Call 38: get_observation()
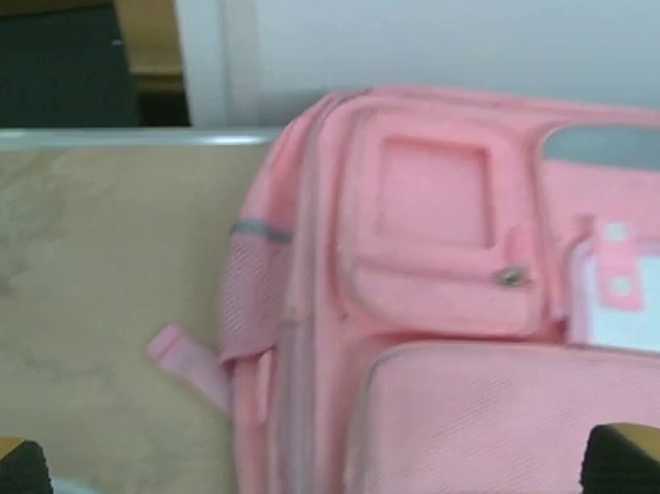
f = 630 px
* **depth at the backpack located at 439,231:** 36.8 cm
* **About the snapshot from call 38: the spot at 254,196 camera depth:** 39.7 cm
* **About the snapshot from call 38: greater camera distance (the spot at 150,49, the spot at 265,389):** the spot at 150,49
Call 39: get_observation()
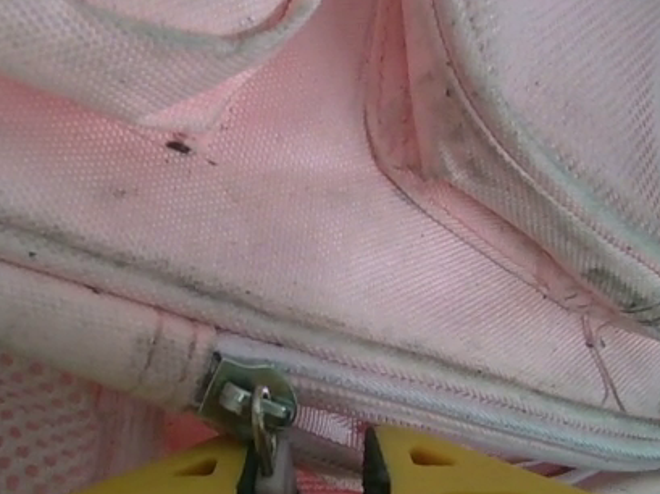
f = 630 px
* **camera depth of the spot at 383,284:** 9.9 cm
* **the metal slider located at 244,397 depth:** 8.1 cm
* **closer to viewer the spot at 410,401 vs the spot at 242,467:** the spot at 242,467
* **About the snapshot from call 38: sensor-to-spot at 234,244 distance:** 38.8 cm
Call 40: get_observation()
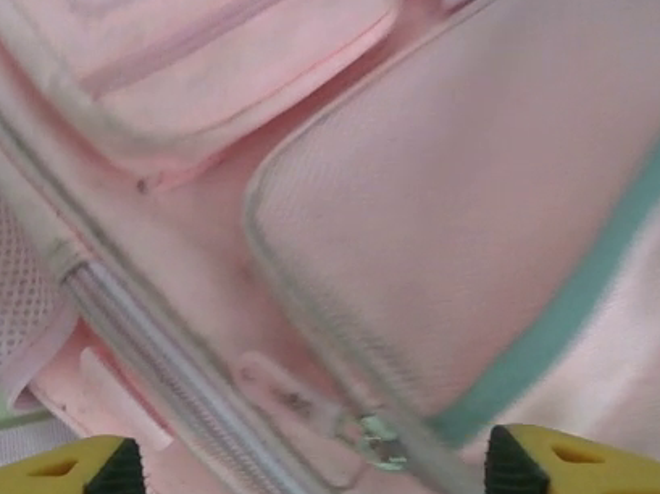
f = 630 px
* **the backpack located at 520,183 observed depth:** 18.0 cm
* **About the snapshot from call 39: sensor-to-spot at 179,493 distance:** 7.2 cm
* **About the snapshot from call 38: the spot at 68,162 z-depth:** 47.1 cm
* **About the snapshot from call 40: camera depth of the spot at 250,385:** 15.8 cm
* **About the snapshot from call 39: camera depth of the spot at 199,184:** 8.6 cm
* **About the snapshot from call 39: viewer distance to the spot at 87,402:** 9.5 cm
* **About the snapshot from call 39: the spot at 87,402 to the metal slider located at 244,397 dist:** 2.9 cm
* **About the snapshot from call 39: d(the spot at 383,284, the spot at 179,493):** 4.3 cm
